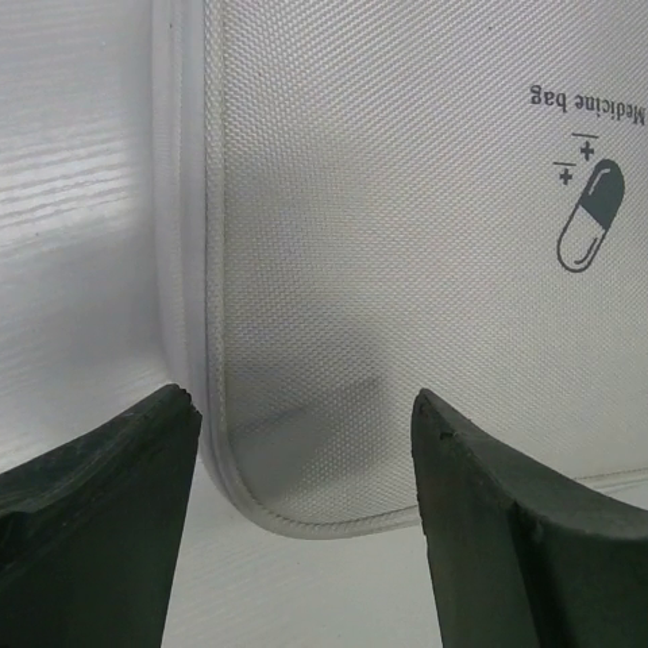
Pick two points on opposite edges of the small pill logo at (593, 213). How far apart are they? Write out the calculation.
Physical size ≈ 4.1 cm
Edge pixels: (566, 269), (617, 166)
Size in the image = sqrt((617 - 566)^2 + (269 - 166)^2) = 115 px
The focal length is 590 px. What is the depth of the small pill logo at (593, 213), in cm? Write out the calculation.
Depth = focal length * physical size / size in the image = 590 * 4.1 / 115 = 21.0 cm
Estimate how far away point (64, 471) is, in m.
0.089
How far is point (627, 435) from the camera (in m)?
0.226
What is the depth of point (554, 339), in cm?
20.5
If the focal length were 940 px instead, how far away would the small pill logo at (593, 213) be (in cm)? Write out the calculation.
Depth = focal length * physical size / size in the image = 940 * 4.1 / 115 = 33.5 cm
